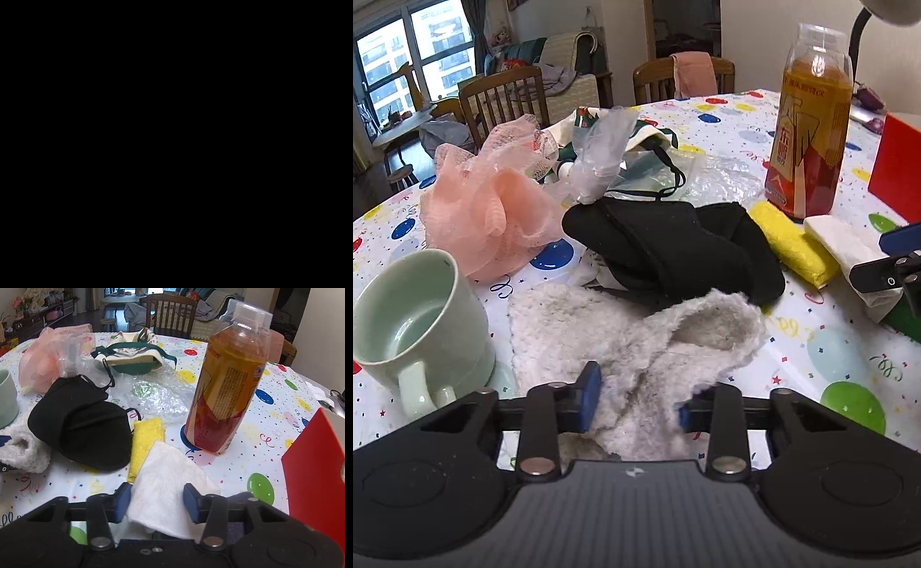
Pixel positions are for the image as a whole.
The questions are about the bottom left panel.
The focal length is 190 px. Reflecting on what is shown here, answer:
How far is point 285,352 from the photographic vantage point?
87.6cm

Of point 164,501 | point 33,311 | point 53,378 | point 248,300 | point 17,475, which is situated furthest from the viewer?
point 33,311

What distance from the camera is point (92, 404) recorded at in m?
0.203

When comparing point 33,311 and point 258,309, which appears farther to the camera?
point 33,311

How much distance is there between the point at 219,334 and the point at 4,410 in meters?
0.293

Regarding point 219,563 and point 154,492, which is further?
point 154,492

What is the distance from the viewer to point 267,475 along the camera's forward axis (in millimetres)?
231

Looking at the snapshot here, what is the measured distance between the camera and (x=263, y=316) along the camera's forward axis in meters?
0.137

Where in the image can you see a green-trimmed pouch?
(133,358)

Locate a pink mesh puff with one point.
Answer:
(41,365)

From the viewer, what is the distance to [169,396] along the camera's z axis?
0.305m

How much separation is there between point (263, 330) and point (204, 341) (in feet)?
5.699

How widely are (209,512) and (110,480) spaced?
142 mm

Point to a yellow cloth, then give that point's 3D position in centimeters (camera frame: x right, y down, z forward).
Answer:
(145, 442), at (-2.9, 1.6, 20.8)

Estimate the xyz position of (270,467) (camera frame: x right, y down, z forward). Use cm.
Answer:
(14.1, 5.4, 24.1)

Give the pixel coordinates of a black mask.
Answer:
(85, 427)

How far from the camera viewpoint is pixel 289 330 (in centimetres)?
253.7

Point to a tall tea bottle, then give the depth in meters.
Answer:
(229, 383), 0.176 meters

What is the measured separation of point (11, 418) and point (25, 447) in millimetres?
124

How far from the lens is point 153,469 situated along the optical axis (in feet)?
0.522

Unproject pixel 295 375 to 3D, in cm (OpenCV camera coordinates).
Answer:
(40.0, -17.5, 51.3)

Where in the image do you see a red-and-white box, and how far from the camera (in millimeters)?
[321, 457], 168 millimeters

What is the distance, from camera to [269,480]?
226 millimetres
